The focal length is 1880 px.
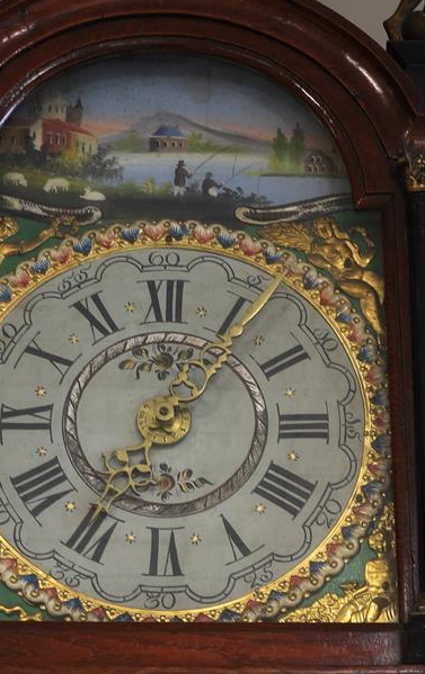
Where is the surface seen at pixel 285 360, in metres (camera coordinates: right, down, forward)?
(0.08, 0.03, 2.09)

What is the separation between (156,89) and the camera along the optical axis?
2222mm

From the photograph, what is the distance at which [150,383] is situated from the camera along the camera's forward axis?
6.77ft

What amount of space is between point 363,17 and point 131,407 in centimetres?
121

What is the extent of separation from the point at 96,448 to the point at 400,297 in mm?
378

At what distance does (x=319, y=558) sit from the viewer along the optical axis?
1985 millimetres

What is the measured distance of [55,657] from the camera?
6.25 feet

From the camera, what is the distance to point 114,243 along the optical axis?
2.14 meters

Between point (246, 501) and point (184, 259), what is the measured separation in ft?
0.98

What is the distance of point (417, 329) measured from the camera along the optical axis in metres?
2.07

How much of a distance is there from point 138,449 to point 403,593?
0.32 meters

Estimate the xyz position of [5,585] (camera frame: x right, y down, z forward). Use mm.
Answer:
(-215, 258, 1959)

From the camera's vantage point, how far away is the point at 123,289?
2.12 meters

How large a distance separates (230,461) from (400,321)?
0.25 metres

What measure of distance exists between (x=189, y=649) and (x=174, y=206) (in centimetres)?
53

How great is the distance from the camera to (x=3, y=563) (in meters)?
1.97

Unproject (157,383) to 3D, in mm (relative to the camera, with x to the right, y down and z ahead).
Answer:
(-61, 51, 2065)

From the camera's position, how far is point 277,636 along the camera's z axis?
1926 mm
